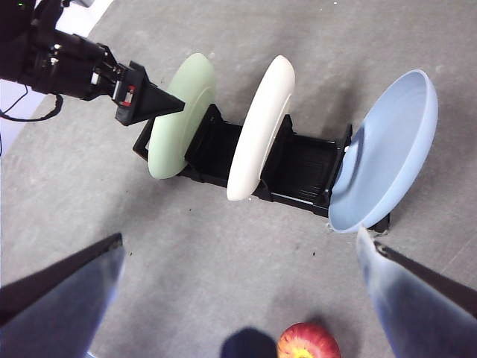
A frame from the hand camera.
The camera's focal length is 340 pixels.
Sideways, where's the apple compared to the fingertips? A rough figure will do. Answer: Right: 7 cm.
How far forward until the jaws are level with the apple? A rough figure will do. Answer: 16 cm.
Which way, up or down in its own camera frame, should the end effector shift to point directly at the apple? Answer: Down.
